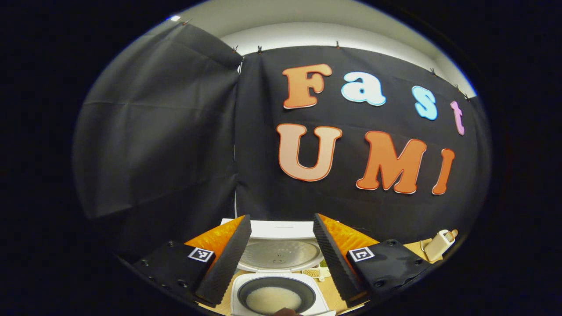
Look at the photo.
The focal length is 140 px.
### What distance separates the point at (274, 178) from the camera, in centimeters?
78.9cm

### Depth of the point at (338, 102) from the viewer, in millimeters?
606mm

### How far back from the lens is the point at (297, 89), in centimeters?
67.7cm

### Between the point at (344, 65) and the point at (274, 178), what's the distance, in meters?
0.865m

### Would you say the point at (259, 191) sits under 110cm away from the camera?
yes

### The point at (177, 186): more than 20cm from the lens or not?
yes

